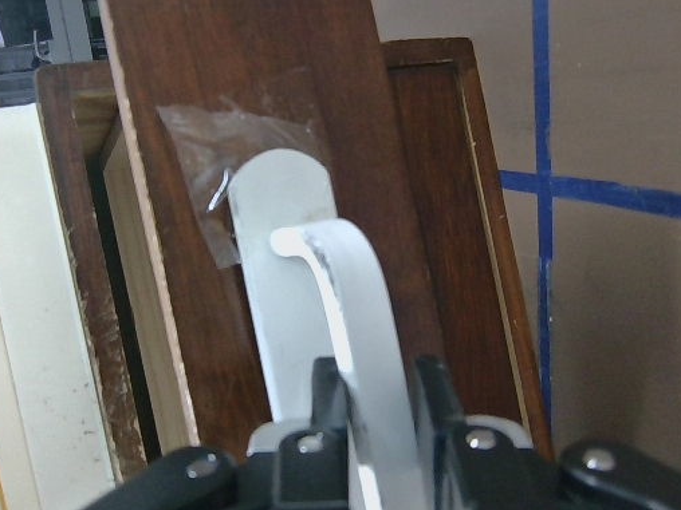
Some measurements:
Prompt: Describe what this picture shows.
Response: A black gripper is at a white handle mounted on a dark brown wooden drawer that is slightly open, with a wooden panel and a surface marked with blue tape beside it.

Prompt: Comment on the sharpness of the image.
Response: Slightly soft and grainy, but clear enough.

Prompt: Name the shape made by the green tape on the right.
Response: The tape is blue, and it forms a cross.

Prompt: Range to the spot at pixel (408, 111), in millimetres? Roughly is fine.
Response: about 305 millimeters

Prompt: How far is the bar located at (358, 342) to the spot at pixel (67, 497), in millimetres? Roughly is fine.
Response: about 172 millimeters

